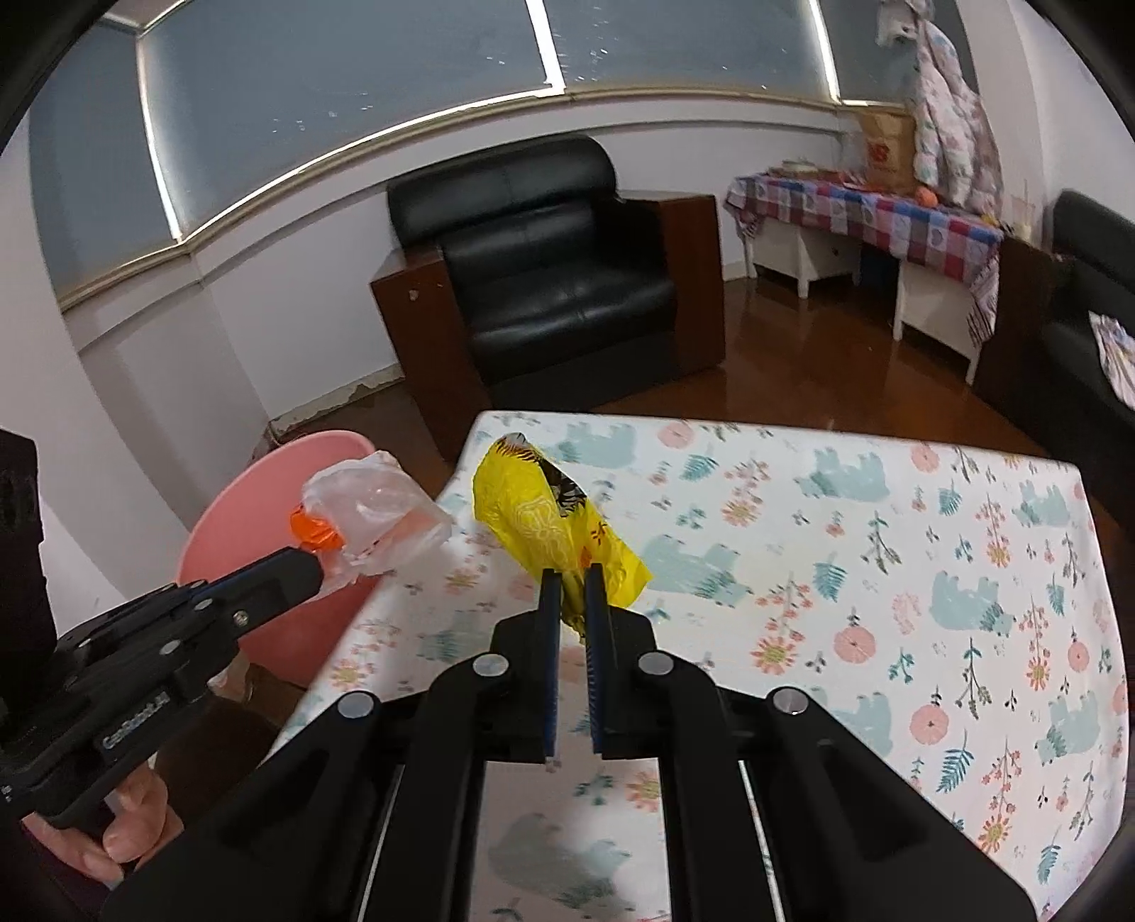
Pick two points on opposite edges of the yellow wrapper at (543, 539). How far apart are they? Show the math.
True size ~ 3.1 cm
Opposite edges: (518, 561), (589, 500)
Size in the image = sqrt((589 - 518)**2 + (561 - 500)**2) = 94 px
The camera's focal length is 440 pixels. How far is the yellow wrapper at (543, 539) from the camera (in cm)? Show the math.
Depth = focal length * true size / size in the image = 440 * 3.1 / 94 = 14.5 cm
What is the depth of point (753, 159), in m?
1.571
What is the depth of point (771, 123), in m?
1.451
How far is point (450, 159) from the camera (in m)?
1.260
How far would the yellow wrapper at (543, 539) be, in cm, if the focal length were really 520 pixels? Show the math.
Depth = focal length * true size / size in the image = 520 * 3.1 / 94 = 17.1 cm
